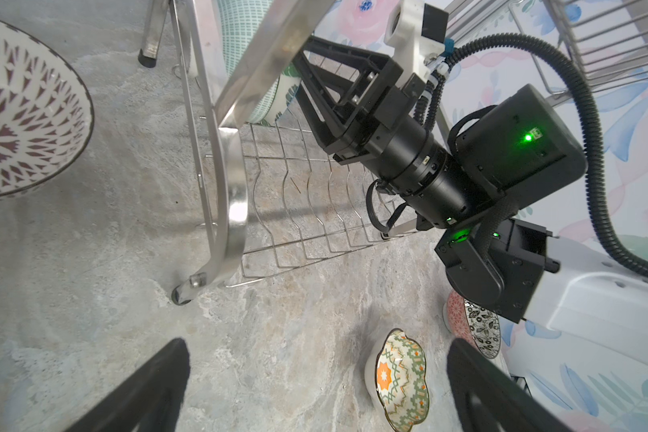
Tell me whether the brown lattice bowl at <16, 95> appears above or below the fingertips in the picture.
above
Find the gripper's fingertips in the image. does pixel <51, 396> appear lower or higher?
lower
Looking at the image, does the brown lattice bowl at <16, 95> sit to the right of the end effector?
no
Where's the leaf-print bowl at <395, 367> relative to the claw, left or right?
right
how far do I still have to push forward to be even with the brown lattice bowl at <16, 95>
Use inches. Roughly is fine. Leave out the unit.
6
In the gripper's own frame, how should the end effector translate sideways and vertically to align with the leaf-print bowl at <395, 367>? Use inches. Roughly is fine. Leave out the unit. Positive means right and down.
(4, 10)
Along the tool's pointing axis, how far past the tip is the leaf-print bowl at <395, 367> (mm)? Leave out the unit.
161
